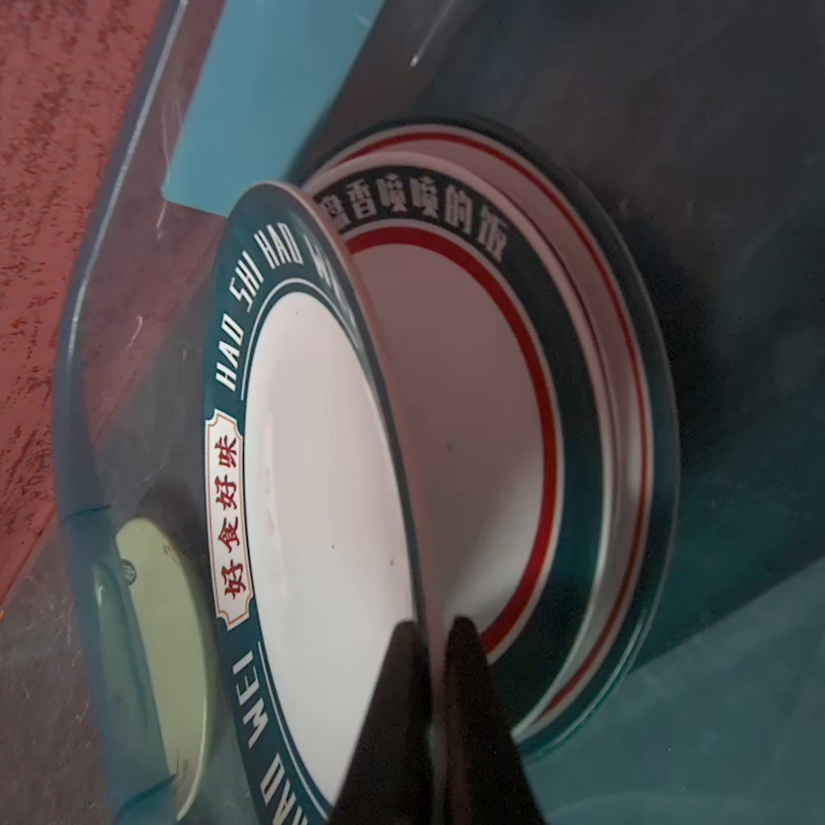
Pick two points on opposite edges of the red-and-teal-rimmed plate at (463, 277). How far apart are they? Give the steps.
Real size ~ 13.4 cm
Edges: (413, 155), (570, 652)
Size in the image = sqrt((570 - 413)**2 + (652 - 155)**2) = 521 px
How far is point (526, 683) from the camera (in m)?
0.136
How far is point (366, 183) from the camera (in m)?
0.187
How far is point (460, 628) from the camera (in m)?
0.085
